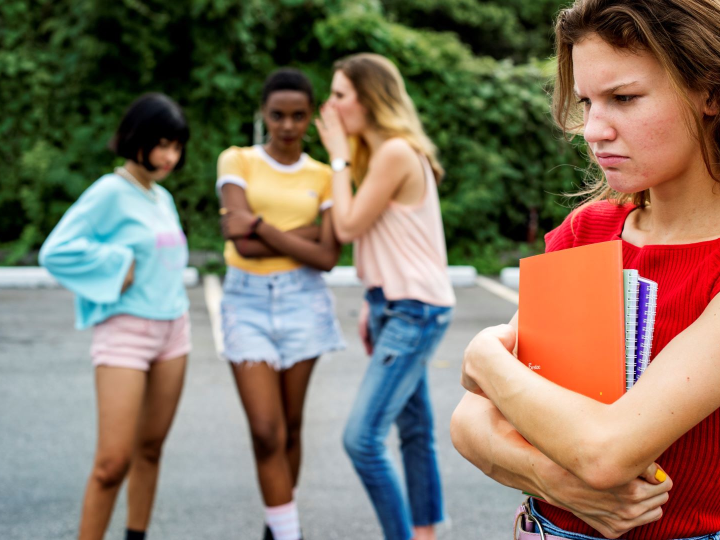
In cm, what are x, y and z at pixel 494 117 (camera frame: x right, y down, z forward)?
(181, -206, 1130)

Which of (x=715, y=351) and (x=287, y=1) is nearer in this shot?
(x=715, y=351)

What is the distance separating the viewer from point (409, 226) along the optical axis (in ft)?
11.1

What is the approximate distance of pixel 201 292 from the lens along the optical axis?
952 cm

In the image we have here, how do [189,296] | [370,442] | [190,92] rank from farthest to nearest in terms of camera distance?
1. [190,92]
2. [189,296]
3. [370,442]

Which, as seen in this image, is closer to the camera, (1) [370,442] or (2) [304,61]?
(1) [370,442]

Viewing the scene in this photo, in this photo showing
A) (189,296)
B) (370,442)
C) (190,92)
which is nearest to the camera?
(370,442)

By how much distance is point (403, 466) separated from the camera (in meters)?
3.51

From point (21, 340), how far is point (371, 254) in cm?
479

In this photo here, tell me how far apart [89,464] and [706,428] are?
3.83m

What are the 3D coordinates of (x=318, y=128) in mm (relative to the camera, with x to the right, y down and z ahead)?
(-175, -602, 3592)

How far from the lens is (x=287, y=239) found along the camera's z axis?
349cm

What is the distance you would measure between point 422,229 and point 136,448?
1.48m

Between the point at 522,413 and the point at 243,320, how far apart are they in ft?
7.54

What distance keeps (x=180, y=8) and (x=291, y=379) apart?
7.83 meters

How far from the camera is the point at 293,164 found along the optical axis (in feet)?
12.4

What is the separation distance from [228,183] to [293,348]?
76 centimetres

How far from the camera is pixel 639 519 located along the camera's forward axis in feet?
4.19

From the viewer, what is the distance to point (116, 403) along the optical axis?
10.5 feet

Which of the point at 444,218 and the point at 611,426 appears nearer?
the point at 611,426

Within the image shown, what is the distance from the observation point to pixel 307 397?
5742mm

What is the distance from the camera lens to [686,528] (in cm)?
134

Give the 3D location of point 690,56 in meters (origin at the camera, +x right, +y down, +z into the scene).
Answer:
(0.50, -0.32, 1.24)
